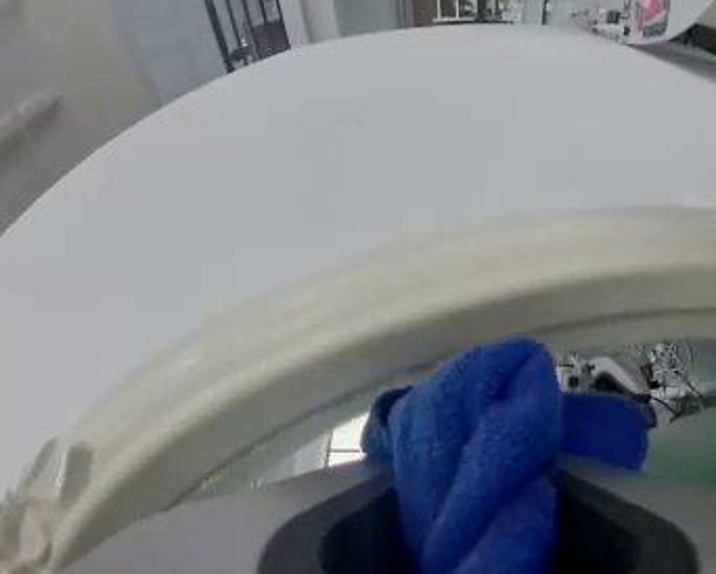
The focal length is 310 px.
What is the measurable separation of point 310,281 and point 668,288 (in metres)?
0.160

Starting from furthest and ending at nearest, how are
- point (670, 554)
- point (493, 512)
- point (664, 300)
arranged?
point (664, 300) → point (493, 512) → point (670, 554)

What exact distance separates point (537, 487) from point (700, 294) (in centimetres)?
12.4

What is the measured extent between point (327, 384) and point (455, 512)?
0.229ft

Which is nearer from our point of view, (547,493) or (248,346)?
(547,493)

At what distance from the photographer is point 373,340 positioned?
11.5cm

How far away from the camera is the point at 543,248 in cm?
11.4

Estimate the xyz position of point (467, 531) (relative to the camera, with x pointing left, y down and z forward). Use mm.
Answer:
(-22, 59, 61)

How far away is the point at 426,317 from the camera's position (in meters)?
0.113

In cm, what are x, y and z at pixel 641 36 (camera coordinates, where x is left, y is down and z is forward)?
(-74.7, -77.0, 53.1)

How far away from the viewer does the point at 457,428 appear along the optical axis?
79 millimetres

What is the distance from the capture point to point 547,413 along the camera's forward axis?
73 millimetres

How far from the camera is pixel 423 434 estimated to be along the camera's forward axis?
8.2cm

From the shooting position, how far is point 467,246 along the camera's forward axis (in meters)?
0.127

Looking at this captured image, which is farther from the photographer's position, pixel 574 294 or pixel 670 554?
pixel 574 294

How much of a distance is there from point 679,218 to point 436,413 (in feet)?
0.495

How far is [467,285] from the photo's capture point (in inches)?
4.46

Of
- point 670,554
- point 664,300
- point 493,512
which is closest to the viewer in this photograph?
point 670,554

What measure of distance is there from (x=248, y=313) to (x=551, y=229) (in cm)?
13.6

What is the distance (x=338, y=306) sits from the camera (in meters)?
0.125

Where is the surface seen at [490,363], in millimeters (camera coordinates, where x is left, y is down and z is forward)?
(-38, 23, 84)

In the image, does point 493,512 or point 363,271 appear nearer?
point 493,512

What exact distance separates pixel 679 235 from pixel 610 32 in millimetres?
1237
